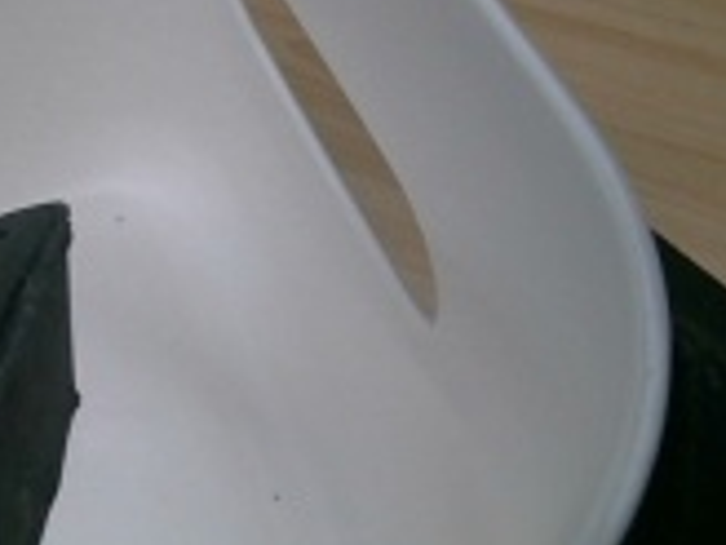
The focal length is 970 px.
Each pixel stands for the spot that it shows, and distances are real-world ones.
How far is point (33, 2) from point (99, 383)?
96 millimetres

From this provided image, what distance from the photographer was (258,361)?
23.0cm

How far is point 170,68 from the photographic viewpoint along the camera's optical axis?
0.24 metres

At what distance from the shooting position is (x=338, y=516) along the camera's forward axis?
0.696ft

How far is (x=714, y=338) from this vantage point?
3.09 inches

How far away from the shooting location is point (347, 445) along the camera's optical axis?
21.8 cm

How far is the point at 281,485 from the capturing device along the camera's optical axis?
8.55 inches

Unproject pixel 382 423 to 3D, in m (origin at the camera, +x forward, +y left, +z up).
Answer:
(0.215, -0.003, -0.032)

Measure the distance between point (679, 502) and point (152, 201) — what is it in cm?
19.0

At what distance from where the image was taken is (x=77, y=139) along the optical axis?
0.24 m

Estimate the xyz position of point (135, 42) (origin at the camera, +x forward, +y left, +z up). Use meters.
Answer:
(0.235, 0.057, 0.058)

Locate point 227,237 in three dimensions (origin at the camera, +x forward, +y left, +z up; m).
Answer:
(0.243, 0.035, 0.009)

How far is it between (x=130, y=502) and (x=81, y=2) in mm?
121

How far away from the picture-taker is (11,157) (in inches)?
9.57

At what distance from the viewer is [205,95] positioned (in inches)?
9.46
